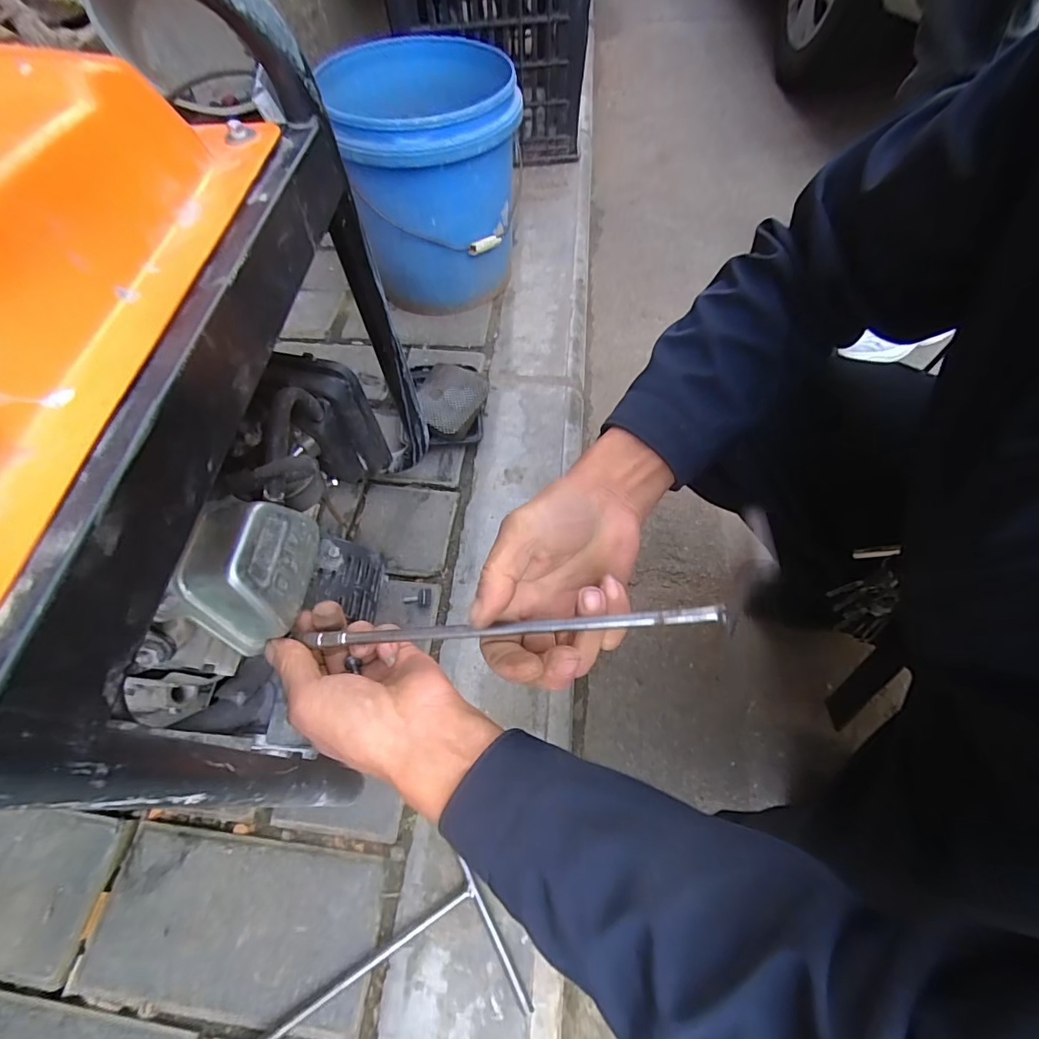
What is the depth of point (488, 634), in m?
0.288
